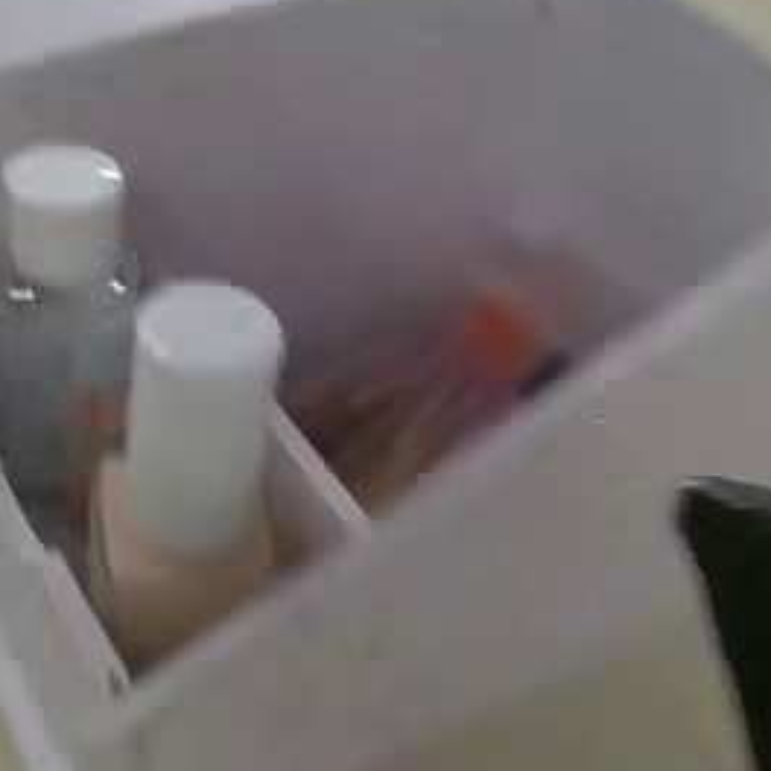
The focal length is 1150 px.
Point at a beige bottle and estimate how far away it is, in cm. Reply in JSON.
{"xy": [182, 550], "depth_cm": 20.3}
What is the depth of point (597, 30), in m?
0.284
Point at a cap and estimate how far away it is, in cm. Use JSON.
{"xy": [208, 340], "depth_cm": 18.4}
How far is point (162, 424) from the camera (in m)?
0.189
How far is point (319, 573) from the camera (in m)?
0.191
